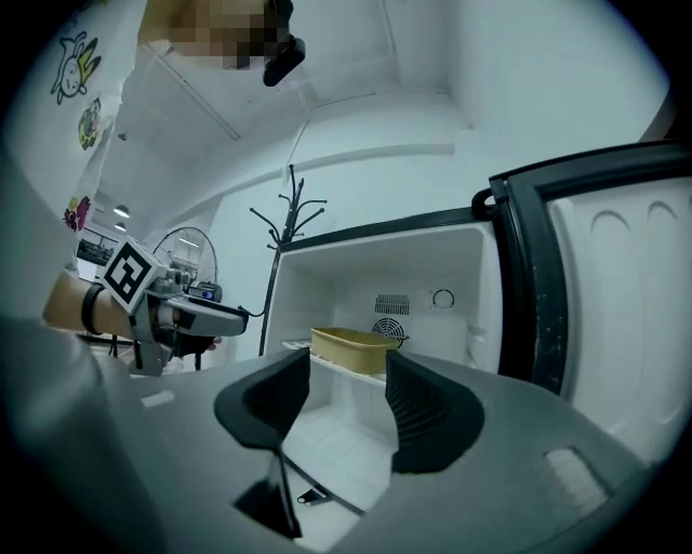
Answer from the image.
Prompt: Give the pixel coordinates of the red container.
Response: not in view

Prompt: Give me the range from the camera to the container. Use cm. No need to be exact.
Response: ~24 cm

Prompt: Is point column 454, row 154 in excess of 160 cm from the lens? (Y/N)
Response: N

